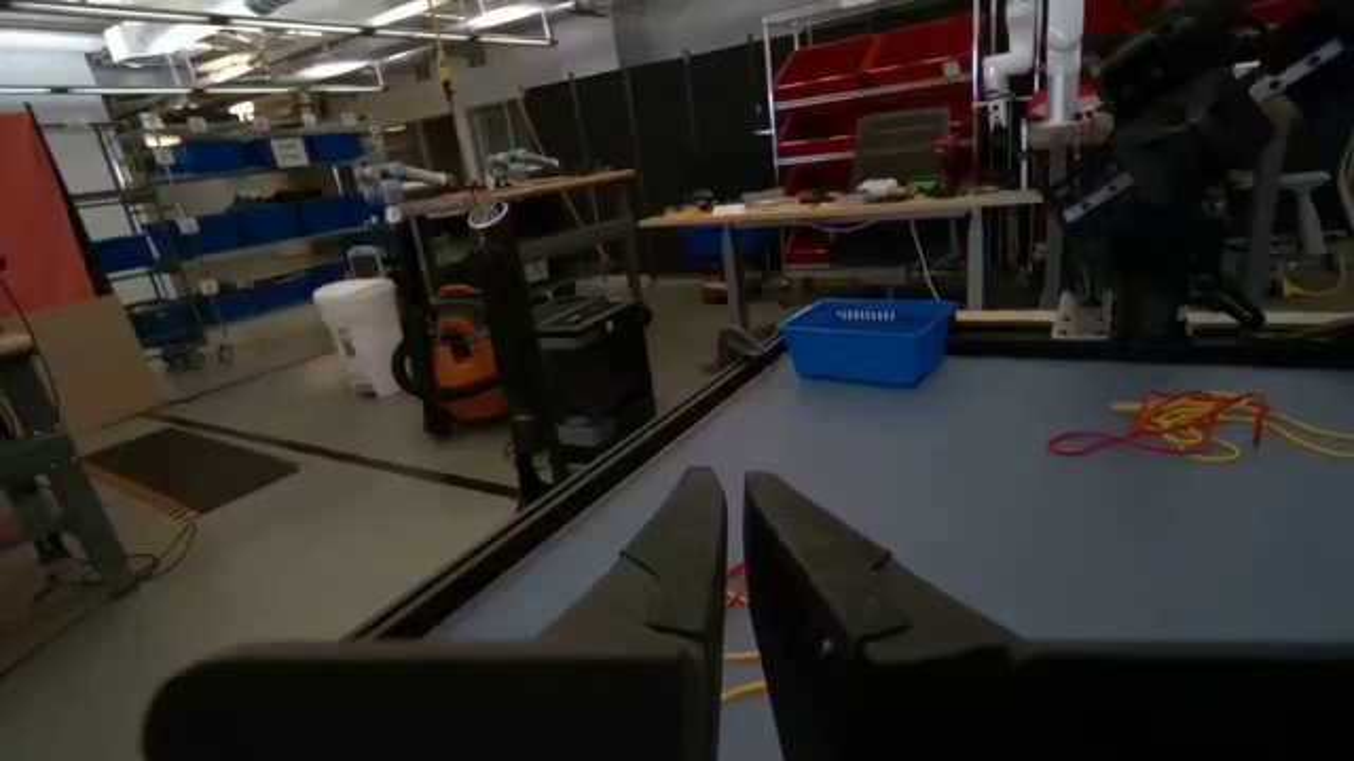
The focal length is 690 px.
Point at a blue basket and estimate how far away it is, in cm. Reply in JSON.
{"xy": [862, 339], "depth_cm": 65.3}
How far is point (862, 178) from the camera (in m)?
3.369
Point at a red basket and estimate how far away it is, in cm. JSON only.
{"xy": [819, 72], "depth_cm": 380.0}
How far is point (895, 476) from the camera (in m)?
0.493
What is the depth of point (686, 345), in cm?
382.0
